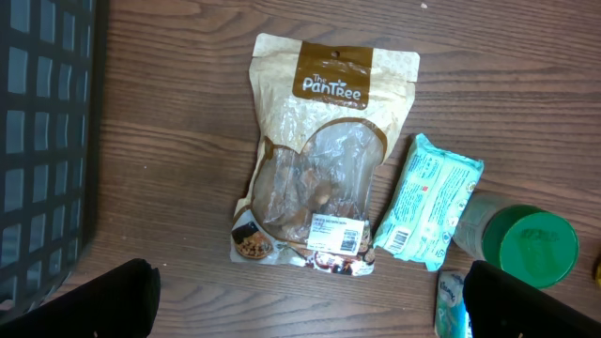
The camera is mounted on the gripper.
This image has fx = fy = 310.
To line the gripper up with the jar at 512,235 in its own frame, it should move 16.9 centimetres to the right and 8.2 centimetres down.
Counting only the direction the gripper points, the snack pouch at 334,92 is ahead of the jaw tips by 21.0 centimetres.
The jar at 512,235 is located 22.5 centimetres from the end effector's fingertips.
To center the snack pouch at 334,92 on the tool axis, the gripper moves 3.0 centimetres to the right and 1.3 centimetres up.
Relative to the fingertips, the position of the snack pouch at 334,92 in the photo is higher.
